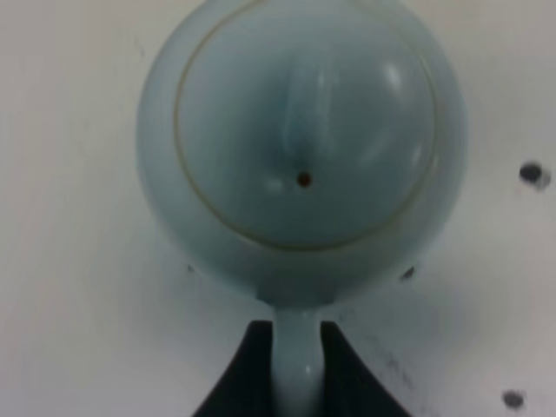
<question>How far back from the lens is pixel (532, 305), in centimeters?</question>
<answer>Around 23.4 cm.</answer>
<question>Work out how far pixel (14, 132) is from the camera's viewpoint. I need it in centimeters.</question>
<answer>Approximately 30.9 cm.</answer>
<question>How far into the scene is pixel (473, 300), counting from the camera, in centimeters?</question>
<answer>About 23.9 cm from the camera.</answer>
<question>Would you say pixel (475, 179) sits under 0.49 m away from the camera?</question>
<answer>Yes.</answer>
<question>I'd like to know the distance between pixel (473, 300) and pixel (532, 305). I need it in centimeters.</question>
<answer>About 2.4 cm, straight-line.</answer>
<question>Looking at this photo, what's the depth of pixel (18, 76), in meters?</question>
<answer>I'd say 0.313 m.</answer>
